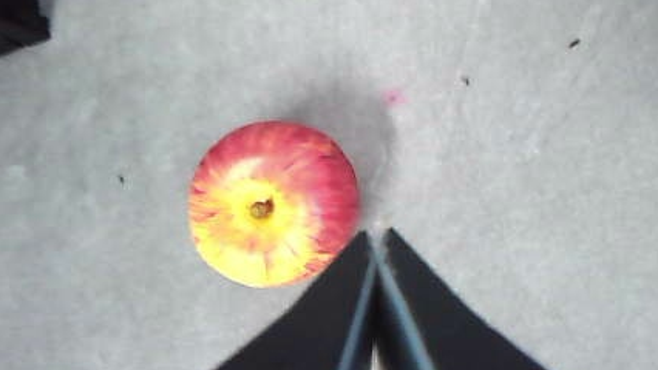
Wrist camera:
Lateral offset, tool tip to the apple at x=272, y=204?
Answer: Roughly 5cm to the left.
find the forward offset of the apple at x=272, y=204 from the fingertips along the tool axis
Answer: About 15cm along the axis.
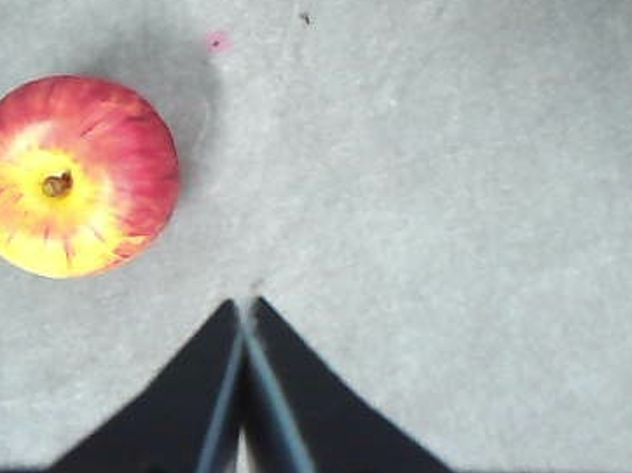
Lateral offset, tool tip to the streaked red apple at x=72, y=177?
Answer: Roughly 6cm to the left.
find the forward offset of the streaked red apple at x=72, y=177 from the fingertips along the tool axis
Answer: About 14cm along the axis.
